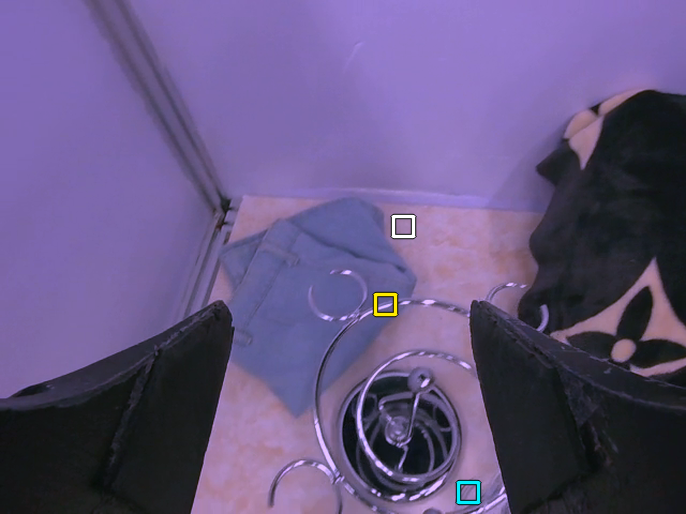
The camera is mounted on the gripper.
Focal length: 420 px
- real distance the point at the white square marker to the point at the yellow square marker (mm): 191
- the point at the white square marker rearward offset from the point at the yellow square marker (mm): 156
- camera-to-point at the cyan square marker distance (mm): 451
